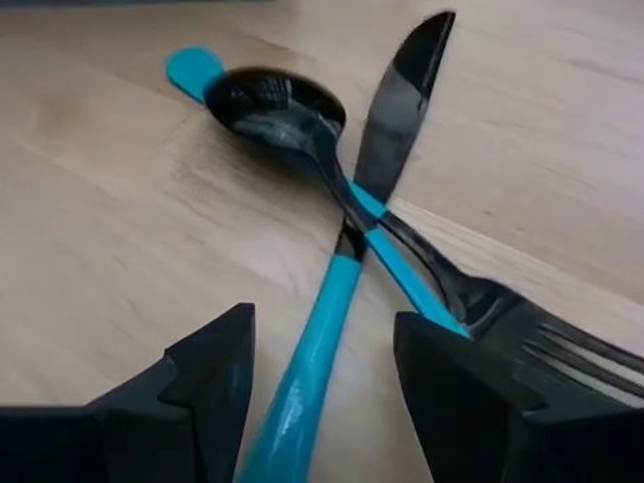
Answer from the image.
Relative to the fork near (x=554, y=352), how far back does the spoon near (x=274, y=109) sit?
2.5 centimeters, approximately.
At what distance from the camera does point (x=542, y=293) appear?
About 13.3 centimeters.
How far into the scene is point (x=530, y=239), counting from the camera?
Roughly 14.1 centimeters from the viewpoint.
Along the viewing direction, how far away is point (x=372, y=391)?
I'd estimate 11.7 centimeters.
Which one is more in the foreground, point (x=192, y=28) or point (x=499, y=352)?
Should be point (x=499, y=352).
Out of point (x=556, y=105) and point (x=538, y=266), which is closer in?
Looks like point (x=538, y=266).
